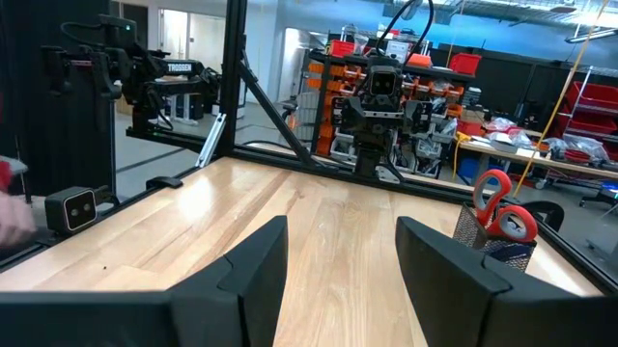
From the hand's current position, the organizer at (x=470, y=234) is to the right.
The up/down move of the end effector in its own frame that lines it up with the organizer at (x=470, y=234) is 155 mm down.
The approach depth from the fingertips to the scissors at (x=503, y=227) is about 199 mm.
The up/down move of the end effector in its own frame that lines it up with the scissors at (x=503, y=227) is 116 mm down.
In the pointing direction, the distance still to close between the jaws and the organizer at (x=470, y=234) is 248 mm.
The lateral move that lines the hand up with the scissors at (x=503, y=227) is 198 mm to the right.
